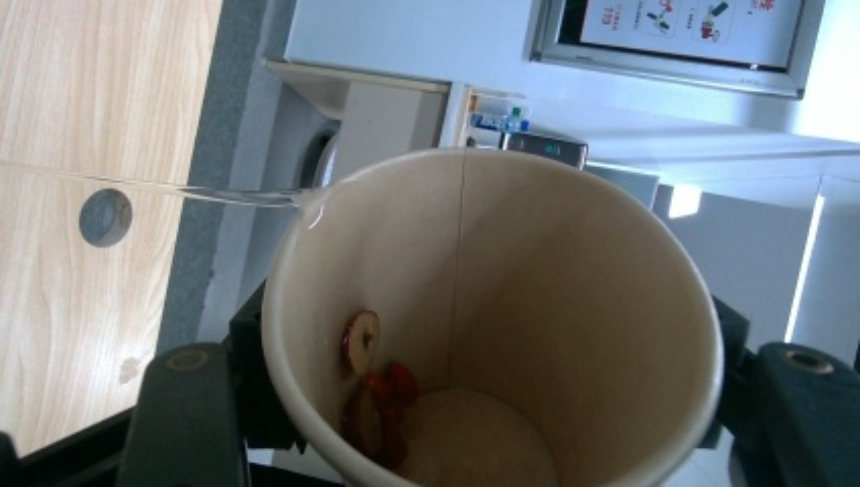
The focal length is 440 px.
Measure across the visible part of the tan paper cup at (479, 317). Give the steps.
True size ~ 7.0 cm
Edges: (264, 317), (714, 317)
Size in pixels = 714 - 264 = 450 px
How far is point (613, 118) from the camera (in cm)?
144.1
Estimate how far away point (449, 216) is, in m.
0.110
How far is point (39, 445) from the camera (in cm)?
34.5
